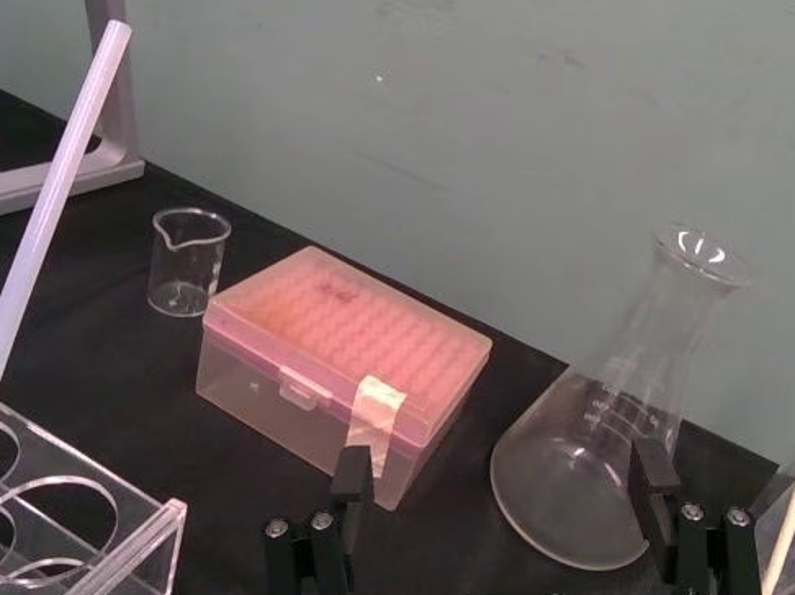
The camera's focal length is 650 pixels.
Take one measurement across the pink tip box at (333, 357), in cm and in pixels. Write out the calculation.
Actual size ≈ 9.4 cm
Endpoints: (282, 445), (378, 281)
Size in the image = sqrt((378 - 282)^2 + (445 - 281)^2) = 190 px
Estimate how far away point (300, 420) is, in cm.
28.7
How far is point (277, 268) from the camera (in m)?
0.33
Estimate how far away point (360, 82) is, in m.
0.70
